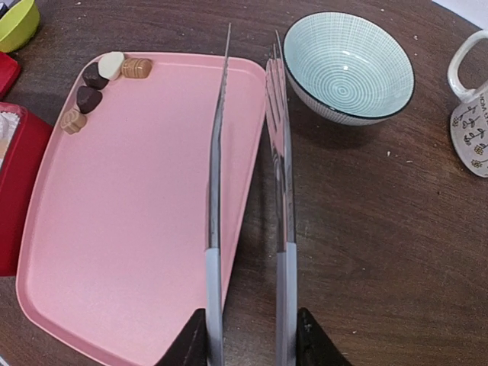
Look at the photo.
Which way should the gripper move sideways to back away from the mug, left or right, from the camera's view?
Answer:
left
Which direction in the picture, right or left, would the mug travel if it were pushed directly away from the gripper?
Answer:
right
